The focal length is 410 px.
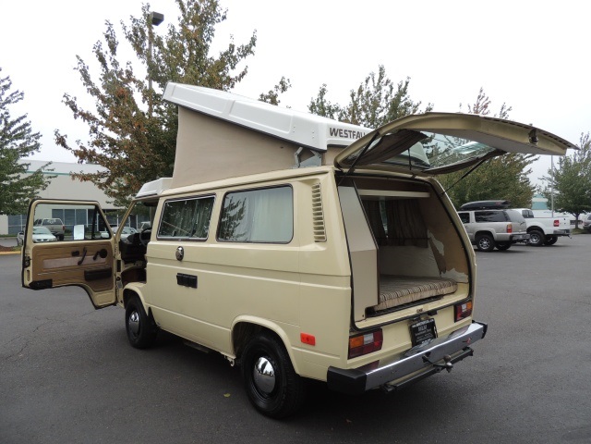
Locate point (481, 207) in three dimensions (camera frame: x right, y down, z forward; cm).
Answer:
(847, -65, 1867)

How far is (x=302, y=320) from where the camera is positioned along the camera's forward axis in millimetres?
3105

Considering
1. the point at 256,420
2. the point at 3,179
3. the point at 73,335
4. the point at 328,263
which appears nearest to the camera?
the point at 328,263

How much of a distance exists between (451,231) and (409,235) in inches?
20.1

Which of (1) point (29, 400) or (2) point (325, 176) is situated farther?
(1) point (29, 400)

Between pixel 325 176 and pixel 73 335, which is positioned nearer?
pixel 325 176

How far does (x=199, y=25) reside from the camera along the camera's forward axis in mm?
11258

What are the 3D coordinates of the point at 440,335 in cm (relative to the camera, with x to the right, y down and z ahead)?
(132, 103, 371)

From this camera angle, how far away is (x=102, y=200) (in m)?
36.5

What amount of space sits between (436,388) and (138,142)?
29.5 ft

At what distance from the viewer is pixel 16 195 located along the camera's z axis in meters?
20.5

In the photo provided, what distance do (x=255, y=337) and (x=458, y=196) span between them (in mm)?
21251

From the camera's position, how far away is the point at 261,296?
135 inches

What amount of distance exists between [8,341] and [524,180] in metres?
28.3

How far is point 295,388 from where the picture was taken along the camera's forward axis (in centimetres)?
328

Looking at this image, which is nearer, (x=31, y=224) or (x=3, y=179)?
(x=31, y=224)

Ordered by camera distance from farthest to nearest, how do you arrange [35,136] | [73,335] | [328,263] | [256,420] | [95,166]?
[95,166] → [35,136] → [73,335] → [256,420] → [328,263]

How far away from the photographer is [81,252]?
5680mm

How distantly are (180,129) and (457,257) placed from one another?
3.42 metres

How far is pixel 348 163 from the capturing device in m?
3.25

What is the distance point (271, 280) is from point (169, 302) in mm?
1831

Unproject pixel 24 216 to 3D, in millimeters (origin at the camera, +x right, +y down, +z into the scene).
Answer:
(-22704, -425, 34344)

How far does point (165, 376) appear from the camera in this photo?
178 inches
